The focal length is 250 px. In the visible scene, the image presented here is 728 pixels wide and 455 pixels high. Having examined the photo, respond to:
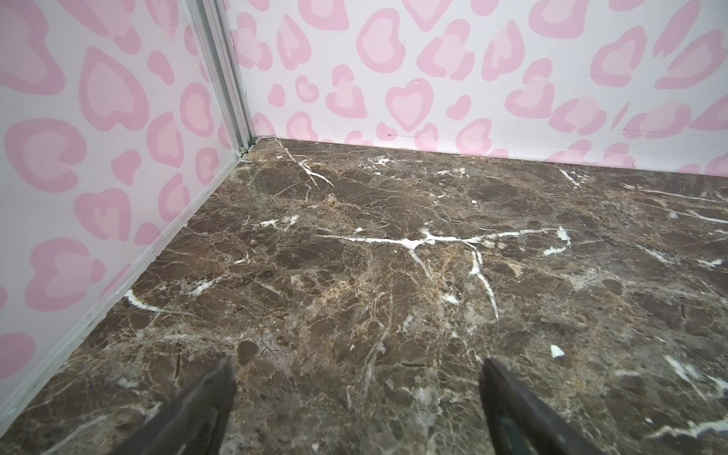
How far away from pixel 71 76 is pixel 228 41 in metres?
0.213

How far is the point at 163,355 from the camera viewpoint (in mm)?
195

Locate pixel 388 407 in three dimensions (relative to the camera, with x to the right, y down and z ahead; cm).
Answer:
(2.3, 11.4, 17.2)

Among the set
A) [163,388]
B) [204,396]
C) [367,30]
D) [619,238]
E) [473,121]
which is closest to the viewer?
[204,396]

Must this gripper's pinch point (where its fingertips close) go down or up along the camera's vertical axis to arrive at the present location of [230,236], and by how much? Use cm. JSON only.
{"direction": "up", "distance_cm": 4.2}

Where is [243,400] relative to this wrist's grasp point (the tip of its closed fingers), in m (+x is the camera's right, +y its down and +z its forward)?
(-0.075, 0.060, 0.080)

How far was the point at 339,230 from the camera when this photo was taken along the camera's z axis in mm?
288

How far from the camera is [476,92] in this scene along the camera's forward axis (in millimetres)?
384

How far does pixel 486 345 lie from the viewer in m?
0.200

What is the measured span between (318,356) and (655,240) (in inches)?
14.81

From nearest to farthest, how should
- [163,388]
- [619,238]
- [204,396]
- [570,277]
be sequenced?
[204,396] < [163,388] < [570,277] < [619,238]

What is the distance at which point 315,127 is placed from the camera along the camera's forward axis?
0.457 m

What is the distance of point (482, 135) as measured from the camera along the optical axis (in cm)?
42.1

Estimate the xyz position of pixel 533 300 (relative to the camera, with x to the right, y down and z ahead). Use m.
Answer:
(0.161, 0.061, 0.228)

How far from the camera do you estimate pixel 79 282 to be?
25.6 cm

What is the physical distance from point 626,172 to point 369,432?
0.484m

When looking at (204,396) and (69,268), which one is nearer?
(204,396)

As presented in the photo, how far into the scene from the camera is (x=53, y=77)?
0.728 ft

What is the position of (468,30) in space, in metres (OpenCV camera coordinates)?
(0.154, -0.247, 0.342)

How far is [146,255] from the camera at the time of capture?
1.064ft

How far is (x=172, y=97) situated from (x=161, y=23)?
0.078 metres

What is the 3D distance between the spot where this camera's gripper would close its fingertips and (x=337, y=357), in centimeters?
10.9

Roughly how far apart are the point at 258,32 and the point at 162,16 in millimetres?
119

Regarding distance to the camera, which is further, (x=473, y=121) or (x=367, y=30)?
(x=473, y=121)

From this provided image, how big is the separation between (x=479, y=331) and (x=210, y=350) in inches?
8.42

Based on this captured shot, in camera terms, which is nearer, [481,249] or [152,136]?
[481,249]

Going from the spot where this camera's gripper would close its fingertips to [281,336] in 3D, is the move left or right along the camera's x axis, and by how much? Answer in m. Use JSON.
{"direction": "left", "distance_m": 0.057}
